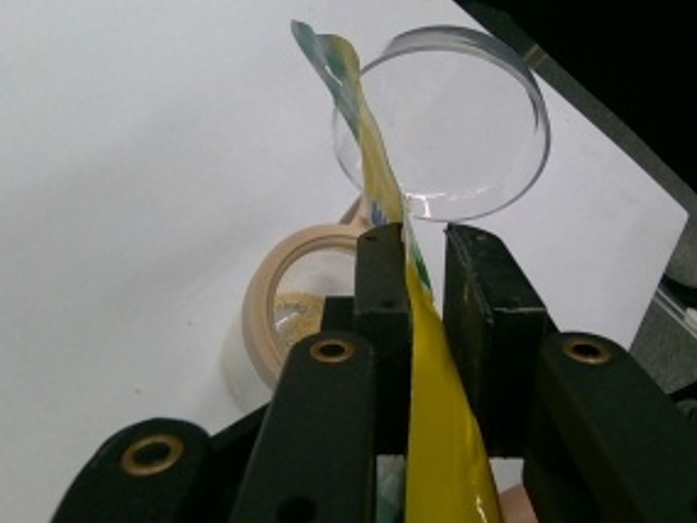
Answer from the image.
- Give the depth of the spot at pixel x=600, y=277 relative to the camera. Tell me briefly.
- Somewhere near 15.3 inches.
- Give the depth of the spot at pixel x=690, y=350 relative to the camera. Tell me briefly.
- Somewhere near 52.0 inches.
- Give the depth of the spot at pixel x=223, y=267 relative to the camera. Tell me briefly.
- Somewhere near 12.0 inches.
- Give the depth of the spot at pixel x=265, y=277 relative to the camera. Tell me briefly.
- Somewhere near 8.3 inches.
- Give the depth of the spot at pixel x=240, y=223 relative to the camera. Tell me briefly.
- Somewhere near 12.5 inches.
